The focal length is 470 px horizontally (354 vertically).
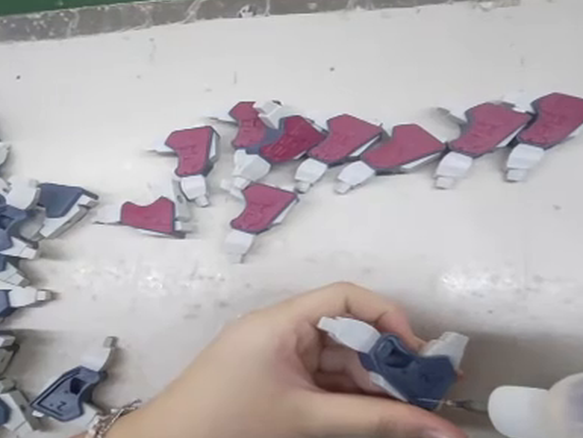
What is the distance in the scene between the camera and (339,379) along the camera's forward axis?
22.1 cm

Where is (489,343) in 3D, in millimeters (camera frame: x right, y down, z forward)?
(93, 79, 243)

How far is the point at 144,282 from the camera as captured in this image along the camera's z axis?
0.262 m

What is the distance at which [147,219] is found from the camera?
25.3 cm

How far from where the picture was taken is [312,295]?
20.1cm

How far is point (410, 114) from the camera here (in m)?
0.275

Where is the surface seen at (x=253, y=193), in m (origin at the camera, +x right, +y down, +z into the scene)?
(-0.022, -0.018, 0.251)

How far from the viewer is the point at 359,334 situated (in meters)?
0.190

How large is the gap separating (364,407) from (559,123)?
0.653 feet

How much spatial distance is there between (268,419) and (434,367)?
7.1 centimetres

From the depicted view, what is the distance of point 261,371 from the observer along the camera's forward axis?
18.4cm

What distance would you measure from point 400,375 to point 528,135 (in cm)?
16.7

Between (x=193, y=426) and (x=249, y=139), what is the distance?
0.186m

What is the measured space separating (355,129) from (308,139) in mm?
25

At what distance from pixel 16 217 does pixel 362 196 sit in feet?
0.633

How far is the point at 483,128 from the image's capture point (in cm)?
25.1

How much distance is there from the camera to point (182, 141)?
263 millimetres

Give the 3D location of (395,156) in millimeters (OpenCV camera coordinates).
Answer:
(51, -43, 255)
